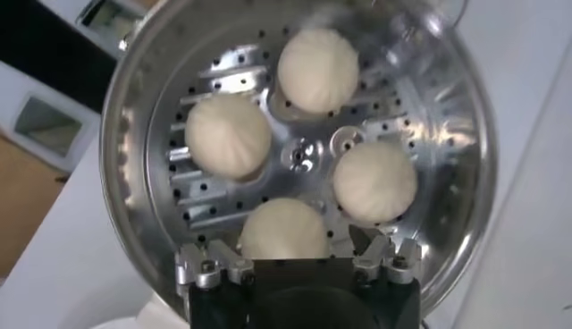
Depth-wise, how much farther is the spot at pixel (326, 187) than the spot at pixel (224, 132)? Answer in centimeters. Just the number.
5.6

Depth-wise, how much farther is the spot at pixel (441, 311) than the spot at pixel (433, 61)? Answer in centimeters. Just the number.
19.1

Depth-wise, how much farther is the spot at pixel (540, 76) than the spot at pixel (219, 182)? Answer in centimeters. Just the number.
22.0

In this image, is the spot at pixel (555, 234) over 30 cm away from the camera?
Yes.

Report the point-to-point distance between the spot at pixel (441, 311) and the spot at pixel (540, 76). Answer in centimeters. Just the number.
41.9

